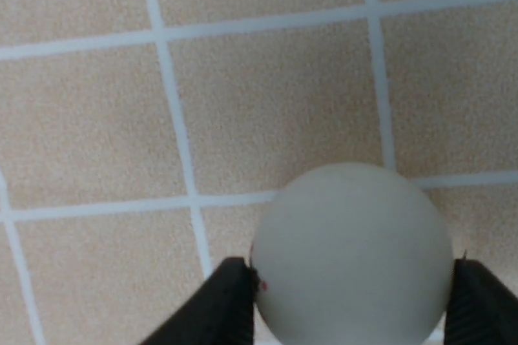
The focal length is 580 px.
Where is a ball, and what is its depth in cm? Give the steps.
Pixel: (351, 254)
Endpoints: (252, 267), (453, 267)
Apparent span = 453 - 252 = 201 px
Actual span ~ 3.7 cm
Depth = focal length * actual span / apparent span = 580 * 3.7 / 201 = 10.7 cm
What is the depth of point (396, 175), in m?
0.116
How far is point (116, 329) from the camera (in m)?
0.150
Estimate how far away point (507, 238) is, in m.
0.133
